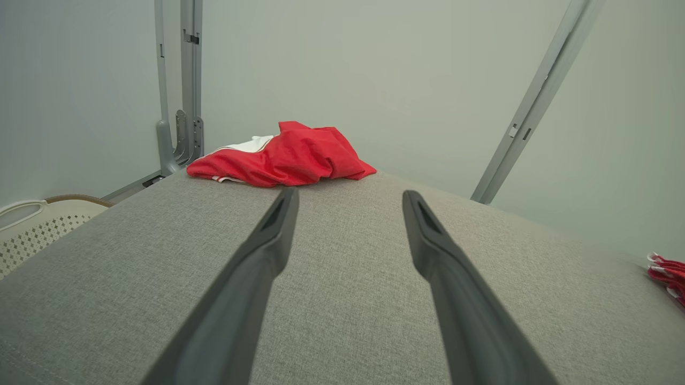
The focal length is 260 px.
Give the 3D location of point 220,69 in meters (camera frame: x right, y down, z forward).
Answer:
(-0.332, -0.317, 0.701)

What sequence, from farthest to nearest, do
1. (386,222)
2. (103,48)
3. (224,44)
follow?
1. (224,44)
2. (103,48)
3. (386,222)

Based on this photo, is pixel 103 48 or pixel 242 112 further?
pixel 242 112

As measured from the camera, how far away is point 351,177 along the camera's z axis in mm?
441

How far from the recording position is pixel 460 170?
75.4cm

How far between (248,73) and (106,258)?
0.595 meters

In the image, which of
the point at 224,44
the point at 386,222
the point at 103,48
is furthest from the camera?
the point at 224,44

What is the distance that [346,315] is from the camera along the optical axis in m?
0.231

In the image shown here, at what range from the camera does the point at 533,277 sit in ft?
1.064

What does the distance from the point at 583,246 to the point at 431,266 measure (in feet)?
1.761

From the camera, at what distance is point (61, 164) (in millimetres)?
519

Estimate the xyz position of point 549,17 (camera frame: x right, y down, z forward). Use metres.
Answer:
(0.460, -0.371, 0.548)

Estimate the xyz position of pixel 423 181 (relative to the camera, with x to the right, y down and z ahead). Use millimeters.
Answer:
(245, -11, 779)

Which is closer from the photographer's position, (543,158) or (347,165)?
(347,165)

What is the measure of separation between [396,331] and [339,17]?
0.627 meters

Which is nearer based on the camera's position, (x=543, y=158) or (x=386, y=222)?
(x=386, y=222)

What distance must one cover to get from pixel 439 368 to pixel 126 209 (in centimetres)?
35.3

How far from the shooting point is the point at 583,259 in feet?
1.298

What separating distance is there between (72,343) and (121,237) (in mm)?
105

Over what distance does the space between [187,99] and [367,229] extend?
2.384 feet

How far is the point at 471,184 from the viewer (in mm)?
772

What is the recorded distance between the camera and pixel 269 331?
207mm

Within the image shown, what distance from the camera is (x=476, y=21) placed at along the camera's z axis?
56.7 centimetres
